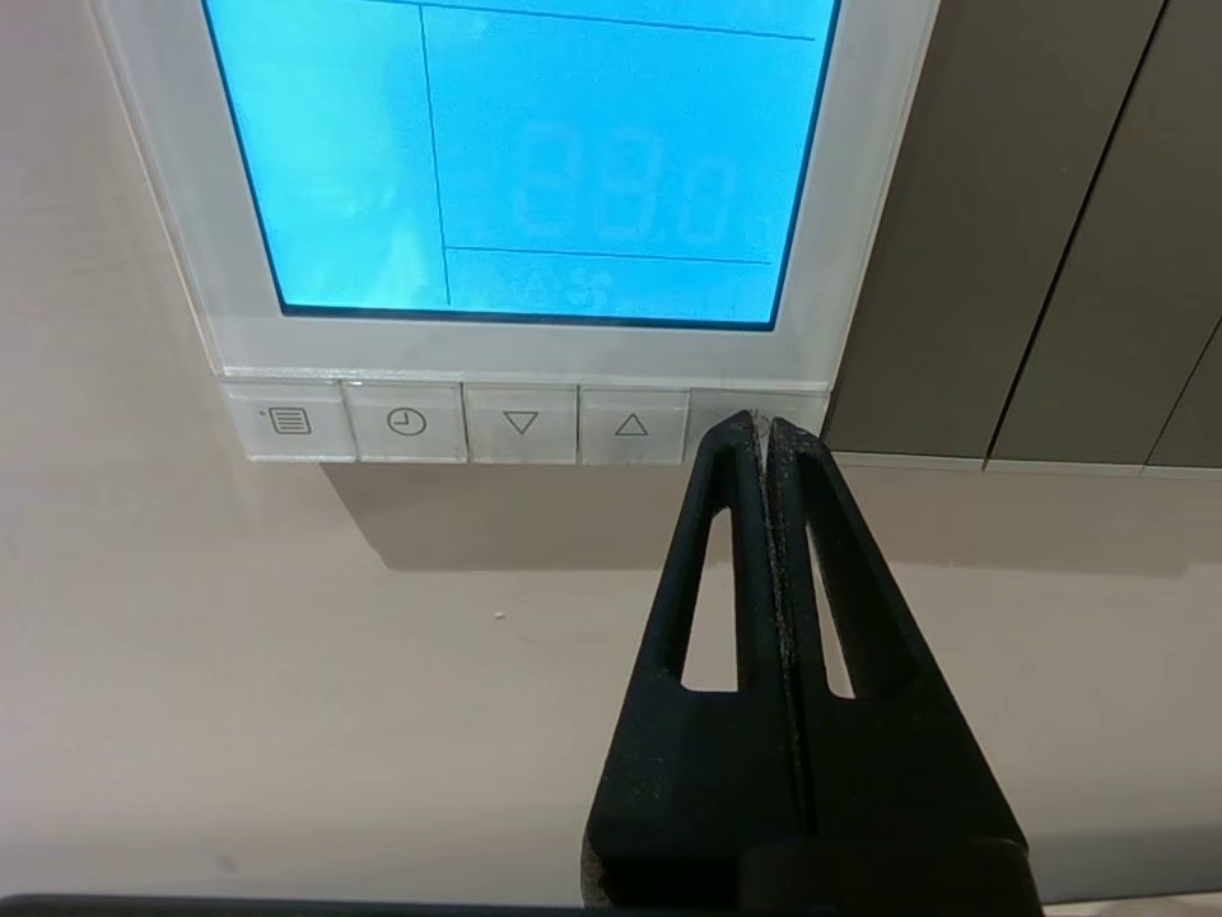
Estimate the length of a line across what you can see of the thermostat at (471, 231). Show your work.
Actual size ≈ 8.6 cm
Edge pixels: (169, 231), (873, 231)
Size in the image = 873 − 169 = 704 px
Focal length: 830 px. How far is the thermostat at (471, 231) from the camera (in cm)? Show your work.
Depth = focal length × actual size / size in the image = 830 × 8.6 / 704 = 10.1 cm
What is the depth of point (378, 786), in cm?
22.0
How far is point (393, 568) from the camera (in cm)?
16.5
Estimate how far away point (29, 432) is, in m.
0.134
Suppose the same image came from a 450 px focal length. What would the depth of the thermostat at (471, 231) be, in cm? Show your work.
Depth = focal length × actual size / size in the image = 450 × 8.6 / 704 = 5.5 cm
